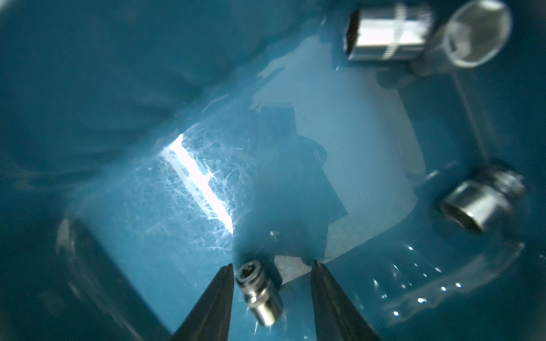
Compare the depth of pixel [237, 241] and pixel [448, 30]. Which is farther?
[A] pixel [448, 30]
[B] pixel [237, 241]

[B] pixel [237, 241]

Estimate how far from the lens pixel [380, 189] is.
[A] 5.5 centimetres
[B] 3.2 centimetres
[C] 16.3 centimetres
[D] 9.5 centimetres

[D] 9.5 centimetres

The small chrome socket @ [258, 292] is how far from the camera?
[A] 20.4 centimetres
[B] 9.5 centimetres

[B] 9.5 centimetres

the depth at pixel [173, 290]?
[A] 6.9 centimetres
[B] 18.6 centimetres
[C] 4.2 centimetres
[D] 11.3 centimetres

[D] 11.3 centimetres

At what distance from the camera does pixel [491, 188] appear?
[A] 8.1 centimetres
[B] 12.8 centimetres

[A] 8.1 centimetres

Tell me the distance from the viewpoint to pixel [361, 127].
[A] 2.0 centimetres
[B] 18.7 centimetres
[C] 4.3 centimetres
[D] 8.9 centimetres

[D] 8.9 centimetres

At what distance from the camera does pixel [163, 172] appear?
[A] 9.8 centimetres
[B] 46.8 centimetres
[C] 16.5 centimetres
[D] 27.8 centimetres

[A] 9.8 centimetres

